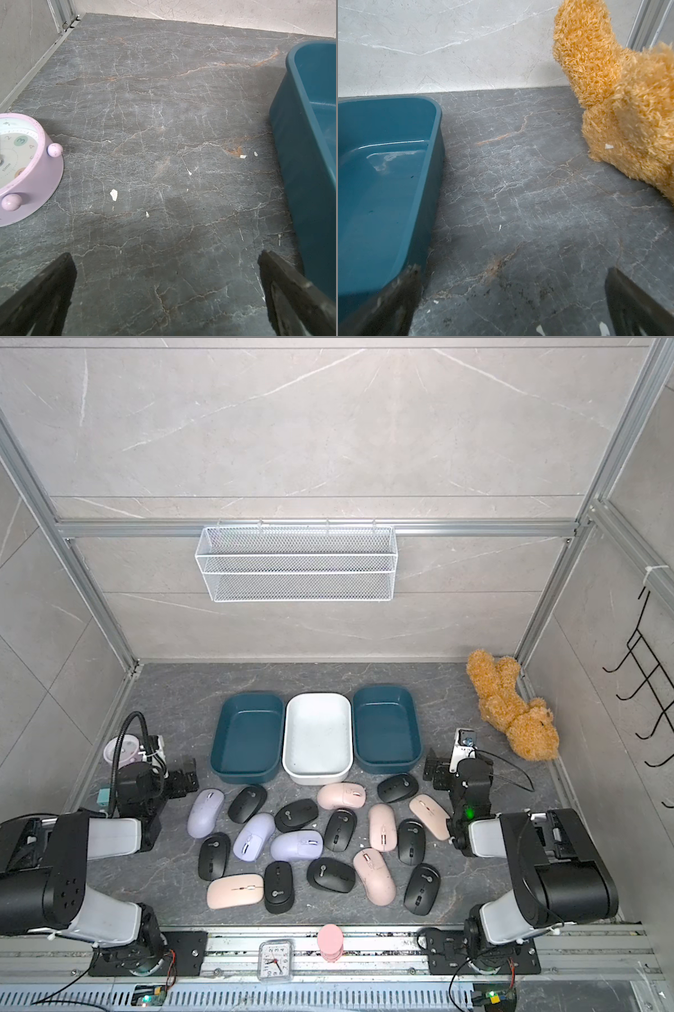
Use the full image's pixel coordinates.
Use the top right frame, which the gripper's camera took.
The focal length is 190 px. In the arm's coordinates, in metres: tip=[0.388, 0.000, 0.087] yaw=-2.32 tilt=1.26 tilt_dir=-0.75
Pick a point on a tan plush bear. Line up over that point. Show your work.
Tan plush bear: pixel (662, 130)
Spot straight below the gripper: (515, 311)
Error right in the image ≈ 0.114 m
Error up in the image ≈ 0.093 m
Image right, in the arm's axes = (cos(yaw), sin(yaw)) = (cos(-2.32), sin(-2.32)) = (-0.681, -0.732)
Image up, in the arm's axes = (-sin(yaw), cos(yaw)) = (0.732, -0.681)
Move = error right * image right + error up * image up = 0.114 * (-0.681, -0.732) + 0.093 * (0.732, -0.681) = (-0.010, -0.147) m
New position = tip + move = (0.388, 0.000) + (-0.010, -0.147) = (0.378, -0.147) m
Length of the move = sqrt((-0.010)^2 + (-0.147)^2) = 0.147 m
Already lined up (within 0.02 m)? 0.147 >= 0.02, so no
